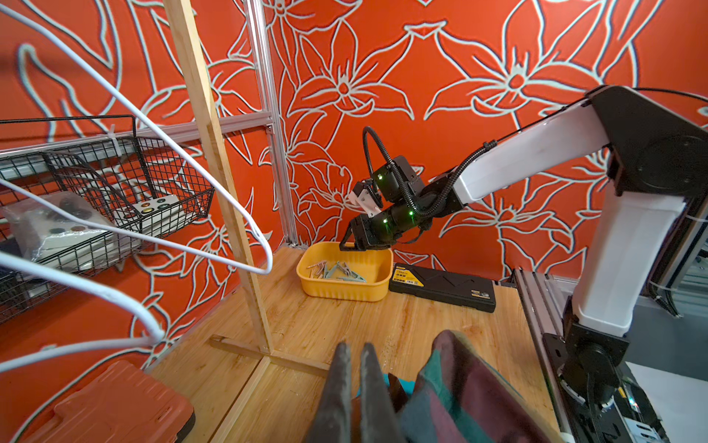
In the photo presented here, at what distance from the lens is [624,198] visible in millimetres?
279

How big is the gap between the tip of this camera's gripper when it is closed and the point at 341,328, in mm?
495

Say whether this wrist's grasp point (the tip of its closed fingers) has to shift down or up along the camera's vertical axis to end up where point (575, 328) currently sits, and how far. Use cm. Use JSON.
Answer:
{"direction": "down", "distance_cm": 10.4}

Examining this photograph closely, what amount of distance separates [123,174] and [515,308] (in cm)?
83.7

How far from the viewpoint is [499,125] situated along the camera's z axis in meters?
0.583

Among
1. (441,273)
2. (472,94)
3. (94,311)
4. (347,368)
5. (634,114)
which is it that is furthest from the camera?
(441,273)

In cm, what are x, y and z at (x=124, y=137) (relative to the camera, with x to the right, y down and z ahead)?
(-38.1, -11.7, 40.3)

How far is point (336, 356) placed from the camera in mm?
86

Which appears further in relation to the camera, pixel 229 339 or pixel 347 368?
pixel 229 339

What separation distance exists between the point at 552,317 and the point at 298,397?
1.822 ft

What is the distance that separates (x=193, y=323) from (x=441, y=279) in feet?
2.037

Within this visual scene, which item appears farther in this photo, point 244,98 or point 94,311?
point 244,98

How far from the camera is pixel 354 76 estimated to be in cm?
65.4

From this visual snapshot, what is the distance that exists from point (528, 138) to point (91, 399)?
723 mm

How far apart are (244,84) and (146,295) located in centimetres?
52.7

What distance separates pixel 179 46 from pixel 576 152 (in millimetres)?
460

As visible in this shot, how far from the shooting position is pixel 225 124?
0.611 meters

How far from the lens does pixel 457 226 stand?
71.3cm

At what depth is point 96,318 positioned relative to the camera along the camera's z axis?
1.392 ft

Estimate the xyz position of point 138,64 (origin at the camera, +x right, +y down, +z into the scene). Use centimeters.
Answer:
(-39.0, -24.8, 43.7)

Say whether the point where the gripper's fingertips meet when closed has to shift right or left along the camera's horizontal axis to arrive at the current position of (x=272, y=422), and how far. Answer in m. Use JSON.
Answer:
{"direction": "left", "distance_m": 0.138}

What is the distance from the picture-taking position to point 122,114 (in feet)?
1.395

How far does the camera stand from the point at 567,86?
514 millimetres

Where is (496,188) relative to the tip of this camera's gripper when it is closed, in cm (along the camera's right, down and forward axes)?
(19.6, -8.5, 25.8)

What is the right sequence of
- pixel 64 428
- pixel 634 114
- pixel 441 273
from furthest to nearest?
pixel 441 273 → pixel 64 428 → pixel 634 114

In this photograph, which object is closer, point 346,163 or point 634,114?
point 634,114

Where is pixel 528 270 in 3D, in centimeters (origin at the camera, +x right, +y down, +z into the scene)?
(47.4, 14.7, 68.9)
